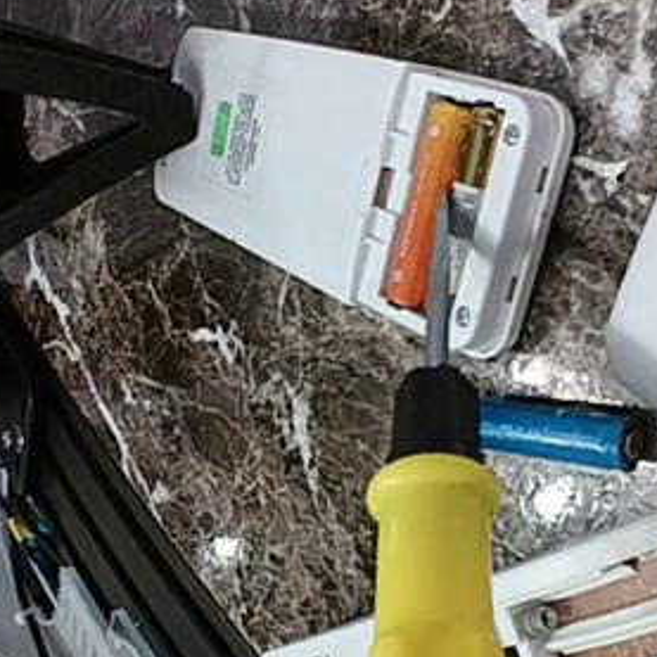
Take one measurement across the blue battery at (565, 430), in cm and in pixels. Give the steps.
Actual size ≈ 1.1 cm
Opposite edges: (562, 460), (568, 403)
Size in the image = √((568 - 562)² + (460 - 403)²) = 57 px
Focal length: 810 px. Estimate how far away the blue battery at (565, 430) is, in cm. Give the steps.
Distance = focal length · actual size / size in the image = 810 · 1.1 / 57 = 15.6 cm
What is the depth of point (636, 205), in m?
0.14
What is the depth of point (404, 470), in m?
0.11
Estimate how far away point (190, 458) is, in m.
0.26
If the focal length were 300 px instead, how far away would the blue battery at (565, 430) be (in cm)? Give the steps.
Distance = focal length · actual size / size in the image = 300 · 1.1 / 57 = 5.8 cm
